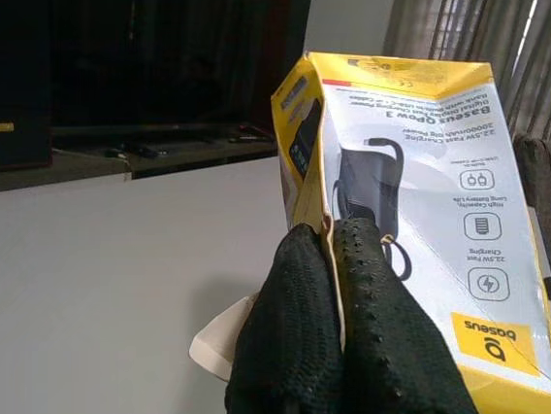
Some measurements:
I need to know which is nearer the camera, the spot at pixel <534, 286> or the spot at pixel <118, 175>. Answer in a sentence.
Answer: Of the spot at pixel <534, 286> and the spot at pixel <118, 175>, the camera is closer to the spot at pixel <534, 286>.
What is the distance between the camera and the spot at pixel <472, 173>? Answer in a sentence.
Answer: In this image, the depth of the spot at pixel <472, 173> is roughly 141 millimeters.
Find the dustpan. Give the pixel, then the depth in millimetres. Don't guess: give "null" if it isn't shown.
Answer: null
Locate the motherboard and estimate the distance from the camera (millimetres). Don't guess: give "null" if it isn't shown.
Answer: null
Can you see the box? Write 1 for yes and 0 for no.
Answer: 1
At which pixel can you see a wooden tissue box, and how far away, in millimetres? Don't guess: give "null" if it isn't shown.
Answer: null
